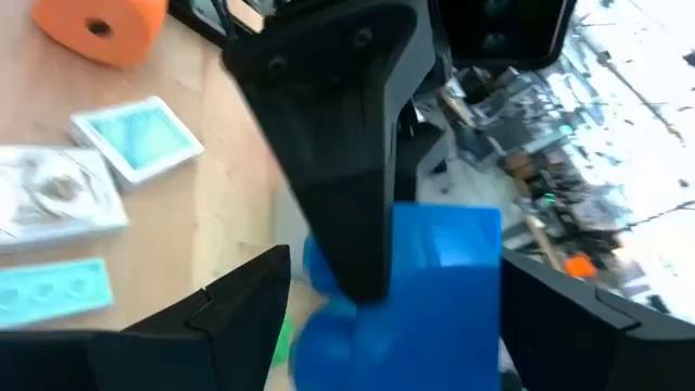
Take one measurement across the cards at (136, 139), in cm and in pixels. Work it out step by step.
Physical span ≈ 6.9 cm
Edges: (119, 105), (154, 175)
Apparent span = √((154 − 119)² + (175 − 105)²) = 78 px
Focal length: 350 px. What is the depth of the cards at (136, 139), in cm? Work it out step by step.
Depth = focal length × physical span / apparent span = 350 × 6.9 / 78 = 31.0 cm
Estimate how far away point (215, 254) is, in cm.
32.7
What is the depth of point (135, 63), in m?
0.346
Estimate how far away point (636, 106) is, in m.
2.967
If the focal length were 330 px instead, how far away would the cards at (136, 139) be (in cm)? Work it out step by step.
Depth = focal length × physical span / apparent span = 330 × 6.9 / 78 = 29.2 cm
